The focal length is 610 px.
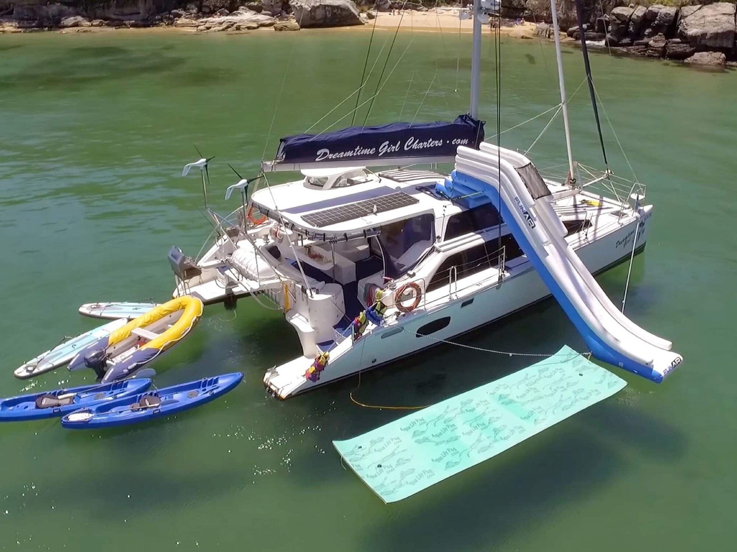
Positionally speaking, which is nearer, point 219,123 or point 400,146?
point 400,146

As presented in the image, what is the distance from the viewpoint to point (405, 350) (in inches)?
455

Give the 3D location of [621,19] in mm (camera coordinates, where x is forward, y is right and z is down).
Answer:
(42875, 17845, -18105)

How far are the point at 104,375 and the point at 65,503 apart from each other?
7.96ft

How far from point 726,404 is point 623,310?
3.27 metres

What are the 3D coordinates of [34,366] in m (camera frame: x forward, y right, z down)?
(11.34, -6.23, 1.68)

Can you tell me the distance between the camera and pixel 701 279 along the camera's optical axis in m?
14.9

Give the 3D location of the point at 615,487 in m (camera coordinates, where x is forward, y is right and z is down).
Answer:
(9.38, 3.80, 3.27)

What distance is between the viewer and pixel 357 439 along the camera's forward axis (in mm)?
9117

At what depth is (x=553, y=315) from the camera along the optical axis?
44.7ft

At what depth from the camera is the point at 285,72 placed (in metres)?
38.8

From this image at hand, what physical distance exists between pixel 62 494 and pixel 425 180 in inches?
360

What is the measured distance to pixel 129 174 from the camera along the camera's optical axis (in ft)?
70.9

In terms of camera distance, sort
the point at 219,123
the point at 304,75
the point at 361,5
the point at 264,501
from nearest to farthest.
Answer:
the point at 264,501, the point at 219,123, the point at 304,75, the point at 361,5

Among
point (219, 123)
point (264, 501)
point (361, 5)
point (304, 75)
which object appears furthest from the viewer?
point (361, 5)

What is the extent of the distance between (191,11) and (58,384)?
56.9 m

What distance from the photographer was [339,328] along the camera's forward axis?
11414mm

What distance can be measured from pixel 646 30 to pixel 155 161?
35873 mm

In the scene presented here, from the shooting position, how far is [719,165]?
21734 millimetres

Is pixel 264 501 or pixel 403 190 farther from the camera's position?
pixel 403 190

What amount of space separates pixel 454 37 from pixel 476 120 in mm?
38360

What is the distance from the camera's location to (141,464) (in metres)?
9.73

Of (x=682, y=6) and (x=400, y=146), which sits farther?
(x=682, y=6)
